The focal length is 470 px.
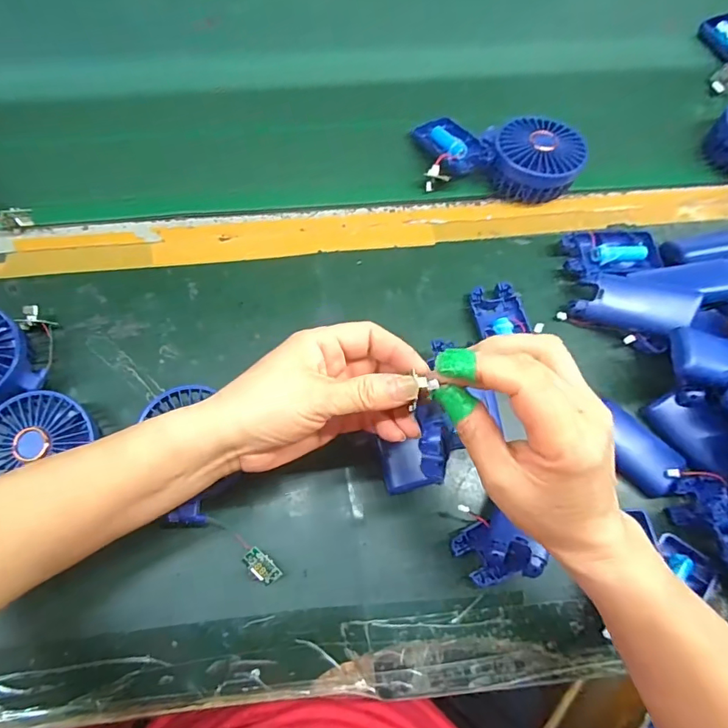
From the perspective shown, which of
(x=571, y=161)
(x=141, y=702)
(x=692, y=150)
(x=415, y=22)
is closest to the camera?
(x=141, y=702)

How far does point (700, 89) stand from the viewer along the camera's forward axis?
0.631 metres

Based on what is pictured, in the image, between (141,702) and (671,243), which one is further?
(671,243)

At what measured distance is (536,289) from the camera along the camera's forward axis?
492 mm

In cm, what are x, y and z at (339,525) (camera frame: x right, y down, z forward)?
(-2.3, 13.5, 37.7)

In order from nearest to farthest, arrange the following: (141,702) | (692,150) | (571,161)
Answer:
(141,702) → (571,161) → (692,150)

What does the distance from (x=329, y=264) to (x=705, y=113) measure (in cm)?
46.9

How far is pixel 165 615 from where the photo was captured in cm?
32.8

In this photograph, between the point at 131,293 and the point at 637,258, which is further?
the point at 637,258

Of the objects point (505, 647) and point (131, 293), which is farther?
point (131, 293)

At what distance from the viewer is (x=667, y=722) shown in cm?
28.1

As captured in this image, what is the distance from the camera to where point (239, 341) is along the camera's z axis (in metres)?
0.418

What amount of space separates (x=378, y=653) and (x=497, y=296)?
1.072ft

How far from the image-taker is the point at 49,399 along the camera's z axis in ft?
1.085

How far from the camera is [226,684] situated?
31.5cm

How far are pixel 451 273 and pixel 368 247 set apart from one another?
0.083 meters

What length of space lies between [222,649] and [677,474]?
1.269ft

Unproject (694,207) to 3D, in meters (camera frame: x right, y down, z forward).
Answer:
(0.322, -0.150, 0.552)

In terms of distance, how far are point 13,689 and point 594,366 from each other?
54.8 cm

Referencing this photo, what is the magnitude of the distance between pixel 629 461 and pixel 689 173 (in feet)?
1.255

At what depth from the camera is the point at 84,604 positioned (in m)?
0.321

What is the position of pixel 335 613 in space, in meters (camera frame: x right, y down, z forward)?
(-0.024, 0.196, 0.347)

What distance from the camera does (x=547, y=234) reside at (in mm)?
509
